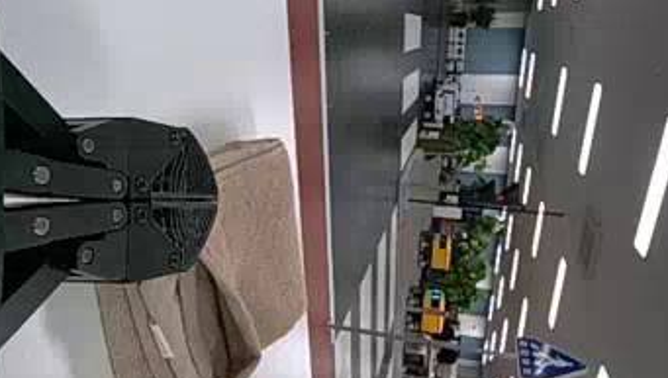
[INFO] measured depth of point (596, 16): 6.10 m
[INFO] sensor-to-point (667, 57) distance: 3.70 m
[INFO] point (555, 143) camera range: 8.06 m
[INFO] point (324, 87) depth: 3.20 m
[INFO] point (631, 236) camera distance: 4.08 m
